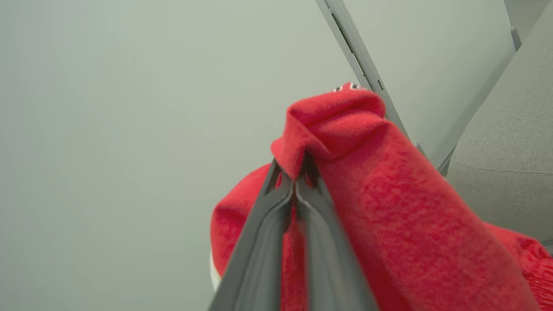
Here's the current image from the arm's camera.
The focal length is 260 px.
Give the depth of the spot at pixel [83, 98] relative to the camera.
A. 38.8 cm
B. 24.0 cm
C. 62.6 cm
A
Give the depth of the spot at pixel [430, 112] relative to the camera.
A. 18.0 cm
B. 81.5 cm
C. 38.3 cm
B
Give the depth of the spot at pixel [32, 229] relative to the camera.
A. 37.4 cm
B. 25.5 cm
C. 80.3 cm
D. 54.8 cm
A
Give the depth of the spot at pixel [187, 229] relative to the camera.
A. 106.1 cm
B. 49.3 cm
B
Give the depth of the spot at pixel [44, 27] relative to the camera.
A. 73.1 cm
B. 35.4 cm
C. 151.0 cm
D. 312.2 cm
B
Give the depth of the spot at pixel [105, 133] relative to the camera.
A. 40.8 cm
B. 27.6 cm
A
